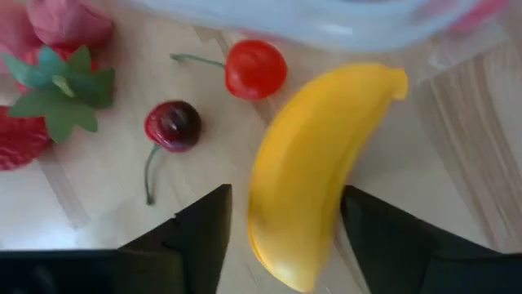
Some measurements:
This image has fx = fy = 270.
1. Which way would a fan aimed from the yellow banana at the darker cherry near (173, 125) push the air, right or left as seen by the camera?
left
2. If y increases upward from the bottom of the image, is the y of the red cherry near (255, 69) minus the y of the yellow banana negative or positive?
positive
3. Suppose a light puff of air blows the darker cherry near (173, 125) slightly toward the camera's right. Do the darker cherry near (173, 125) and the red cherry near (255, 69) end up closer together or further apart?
closer together
